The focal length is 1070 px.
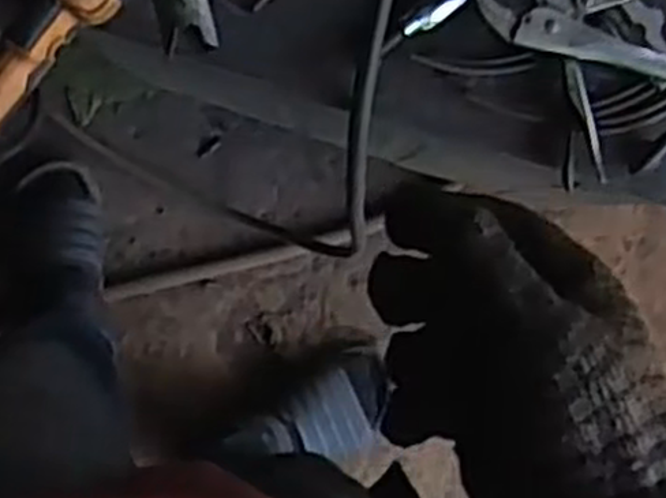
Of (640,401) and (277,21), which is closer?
(640,401)

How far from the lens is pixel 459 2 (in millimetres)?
692

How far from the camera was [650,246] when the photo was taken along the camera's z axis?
1.223 metres

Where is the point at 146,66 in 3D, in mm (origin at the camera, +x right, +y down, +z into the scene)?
(-186, -183, 1078)

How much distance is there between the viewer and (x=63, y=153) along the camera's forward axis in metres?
1.164

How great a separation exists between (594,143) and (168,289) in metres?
0.656

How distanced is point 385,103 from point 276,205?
1.750ft

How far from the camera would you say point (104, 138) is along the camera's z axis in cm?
122.2

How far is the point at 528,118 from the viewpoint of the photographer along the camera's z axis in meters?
0.696

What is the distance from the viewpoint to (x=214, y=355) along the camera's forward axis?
4.047ft

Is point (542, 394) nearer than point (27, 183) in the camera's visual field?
Yes

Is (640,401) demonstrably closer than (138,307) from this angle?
Yes

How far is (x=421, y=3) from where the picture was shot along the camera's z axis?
27.30 inches

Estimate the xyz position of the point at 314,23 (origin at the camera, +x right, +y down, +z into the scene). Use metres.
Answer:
(-0.012, -0.148, 0.700)

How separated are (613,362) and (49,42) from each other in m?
0.434

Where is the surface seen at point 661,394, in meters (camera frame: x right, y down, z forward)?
(0.111, 0.049, 0.357)

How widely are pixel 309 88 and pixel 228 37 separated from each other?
6.2cm

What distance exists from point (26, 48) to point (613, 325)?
42.6 cm

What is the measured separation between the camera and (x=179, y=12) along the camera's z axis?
355 mm

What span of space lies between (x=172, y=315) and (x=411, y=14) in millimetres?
624

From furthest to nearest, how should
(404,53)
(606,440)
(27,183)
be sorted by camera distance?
1. (27,183)
2. (404,53)
3. (606,440)

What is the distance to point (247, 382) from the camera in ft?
4.058

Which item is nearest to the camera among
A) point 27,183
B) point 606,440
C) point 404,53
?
point 606,440
